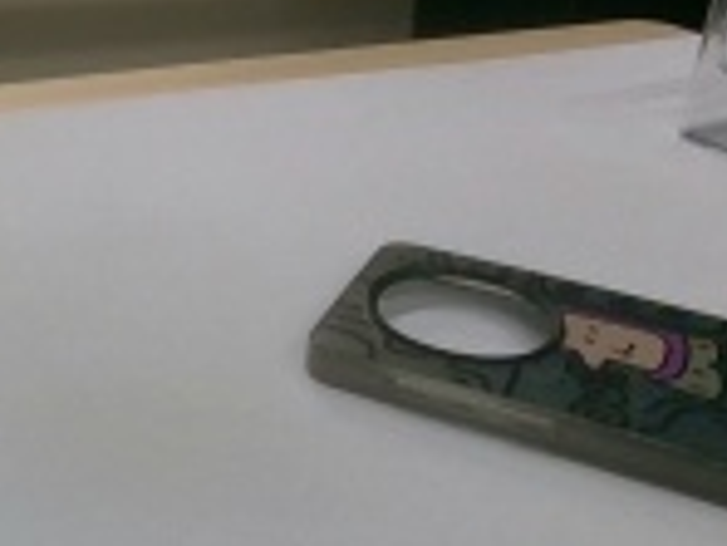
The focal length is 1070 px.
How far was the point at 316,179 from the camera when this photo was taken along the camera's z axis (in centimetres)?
42.4

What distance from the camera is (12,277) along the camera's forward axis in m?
0.33

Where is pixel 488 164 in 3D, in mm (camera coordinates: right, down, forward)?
(50, -45, 460)

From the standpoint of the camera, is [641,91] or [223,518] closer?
[223,518]

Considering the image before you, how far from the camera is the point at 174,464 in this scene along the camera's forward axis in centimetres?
25.9

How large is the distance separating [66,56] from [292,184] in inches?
52.72

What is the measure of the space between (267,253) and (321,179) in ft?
0.22

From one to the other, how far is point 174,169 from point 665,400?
0.21 metres

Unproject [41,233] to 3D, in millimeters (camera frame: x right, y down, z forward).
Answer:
(-111, -13, 355)

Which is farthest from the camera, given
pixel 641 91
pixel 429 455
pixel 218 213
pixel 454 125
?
pixel 641 91

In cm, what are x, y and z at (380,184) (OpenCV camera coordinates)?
(0.5, -3.5, 42.9)

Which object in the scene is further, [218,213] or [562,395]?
[218,213]

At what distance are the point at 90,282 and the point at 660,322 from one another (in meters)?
0.17

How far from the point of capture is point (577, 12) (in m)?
1.66

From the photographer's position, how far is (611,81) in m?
0.58

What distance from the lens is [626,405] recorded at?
28.7cm

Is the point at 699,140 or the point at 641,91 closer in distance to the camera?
the point at 699,140

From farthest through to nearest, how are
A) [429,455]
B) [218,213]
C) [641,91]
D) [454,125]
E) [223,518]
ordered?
[641,91]
[454,125]
[218,213]
[429,455]
[223,518]

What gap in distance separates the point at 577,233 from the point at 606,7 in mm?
1281

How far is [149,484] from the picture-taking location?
0.25 meters

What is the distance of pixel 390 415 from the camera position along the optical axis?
0.952 ft

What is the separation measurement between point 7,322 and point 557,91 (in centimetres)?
34.0

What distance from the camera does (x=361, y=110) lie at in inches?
19.72
